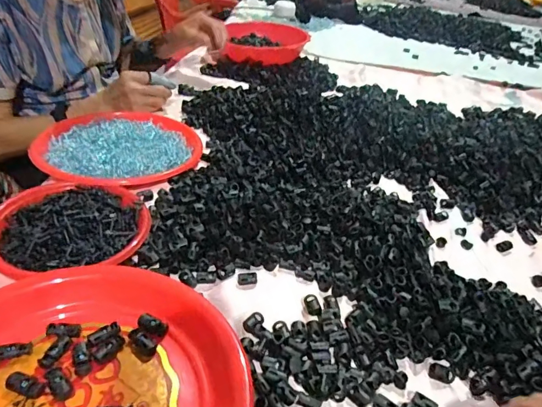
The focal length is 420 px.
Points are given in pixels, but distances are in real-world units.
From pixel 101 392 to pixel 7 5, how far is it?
64.6 cm

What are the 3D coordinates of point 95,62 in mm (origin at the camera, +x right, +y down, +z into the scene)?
(-345, -278, 824)

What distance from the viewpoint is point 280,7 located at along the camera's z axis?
1.163 metres

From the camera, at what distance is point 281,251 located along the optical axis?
0.464 m

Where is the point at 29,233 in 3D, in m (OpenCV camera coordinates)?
(-0.251, 0.031, 0.434)

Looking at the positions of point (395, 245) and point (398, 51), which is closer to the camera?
point (395, 245)

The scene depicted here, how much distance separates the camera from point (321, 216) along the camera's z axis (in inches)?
19.85

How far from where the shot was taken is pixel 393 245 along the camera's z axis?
1.534ft

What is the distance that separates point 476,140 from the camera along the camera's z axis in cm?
67.8

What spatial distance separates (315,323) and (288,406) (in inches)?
3.32

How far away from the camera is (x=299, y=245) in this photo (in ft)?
1.551

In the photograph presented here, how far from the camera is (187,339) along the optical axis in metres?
0.371

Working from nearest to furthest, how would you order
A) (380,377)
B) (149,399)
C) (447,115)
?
(149,399) → (380,377) → (447,115)

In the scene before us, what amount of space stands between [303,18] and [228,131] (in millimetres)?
821

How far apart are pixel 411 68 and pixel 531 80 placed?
31.3cm

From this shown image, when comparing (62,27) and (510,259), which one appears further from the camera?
(62,27)

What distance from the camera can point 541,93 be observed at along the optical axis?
0.982m

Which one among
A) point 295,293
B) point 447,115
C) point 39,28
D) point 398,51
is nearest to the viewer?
point 295,293

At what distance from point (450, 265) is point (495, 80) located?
786mm

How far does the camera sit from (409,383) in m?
0.368

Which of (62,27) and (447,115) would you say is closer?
(62,27)

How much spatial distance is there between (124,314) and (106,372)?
55 millimetres

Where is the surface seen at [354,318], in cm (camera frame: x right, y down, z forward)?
(8.1, 11.2, 40.4)
